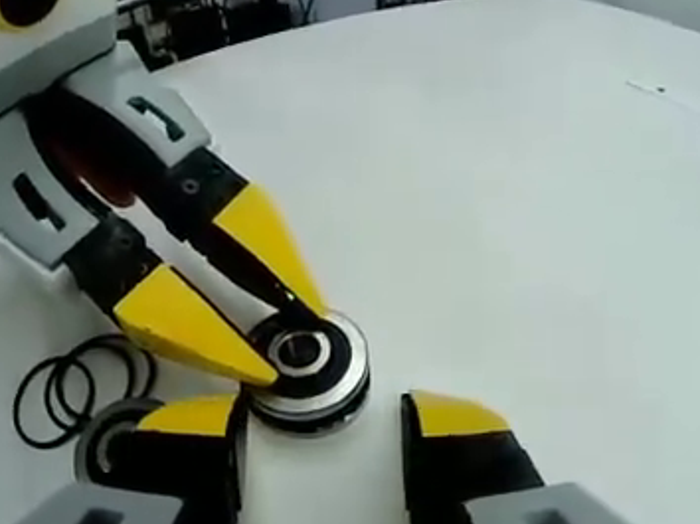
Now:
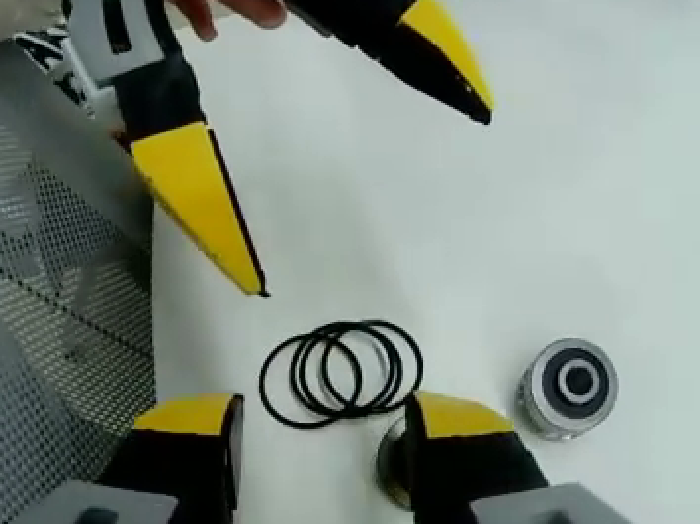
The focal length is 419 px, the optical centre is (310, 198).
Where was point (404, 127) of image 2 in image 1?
hidden
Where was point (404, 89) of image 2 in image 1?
hidden
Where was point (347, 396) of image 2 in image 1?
[75, 408]
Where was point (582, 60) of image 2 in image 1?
[374, 67]
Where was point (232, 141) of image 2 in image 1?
hidden
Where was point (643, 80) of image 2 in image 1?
[445, 65]
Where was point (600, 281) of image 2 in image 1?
[362, 251]
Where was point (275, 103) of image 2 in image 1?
hidden
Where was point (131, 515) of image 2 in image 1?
on the gripper
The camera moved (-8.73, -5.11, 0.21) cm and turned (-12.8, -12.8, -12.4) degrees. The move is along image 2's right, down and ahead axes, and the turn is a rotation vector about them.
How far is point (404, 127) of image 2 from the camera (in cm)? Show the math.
Match in image 1: hidden, so can't triangulate
Estimated depth ≈ 28.0 cm
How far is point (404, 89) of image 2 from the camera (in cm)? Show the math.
Match in image 1: hidden, so can't triangulate
Estimated depth ≈ 31.5 cm
